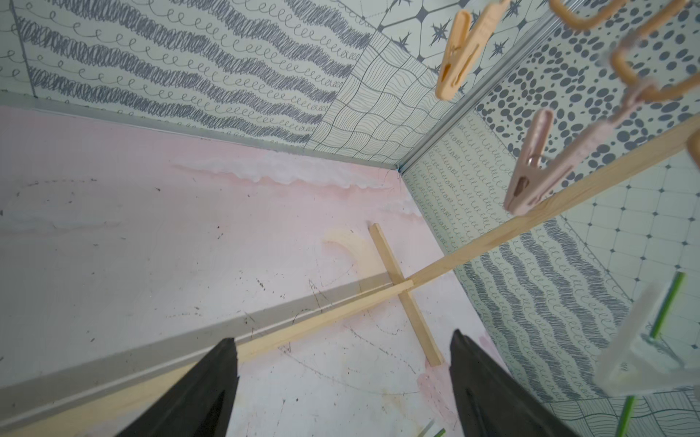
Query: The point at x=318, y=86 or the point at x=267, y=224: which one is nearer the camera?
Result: point at x=267, y=224
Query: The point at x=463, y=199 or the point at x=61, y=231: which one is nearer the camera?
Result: point at x=61, y=231
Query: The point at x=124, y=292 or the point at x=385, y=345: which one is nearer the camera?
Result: point at x=124, y=292
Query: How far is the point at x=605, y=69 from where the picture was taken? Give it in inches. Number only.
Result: 19.9
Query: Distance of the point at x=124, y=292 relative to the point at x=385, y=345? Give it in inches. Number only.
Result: 14.2
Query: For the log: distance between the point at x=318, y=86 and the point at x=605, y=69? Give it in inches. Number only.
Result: 23.3
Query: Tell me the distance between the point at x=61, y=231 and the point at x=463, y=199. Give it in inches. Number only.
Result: 31.4
